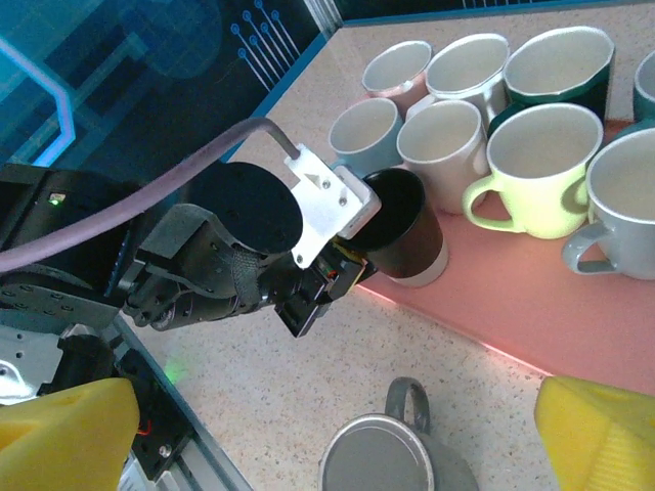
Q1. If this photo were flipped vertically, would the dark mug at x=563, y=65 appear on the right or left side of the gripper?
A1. right

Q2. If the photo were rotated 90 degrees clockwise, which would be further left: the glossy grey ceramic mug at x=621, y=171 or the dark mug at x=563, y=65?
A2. the glossy grey ceramic mug

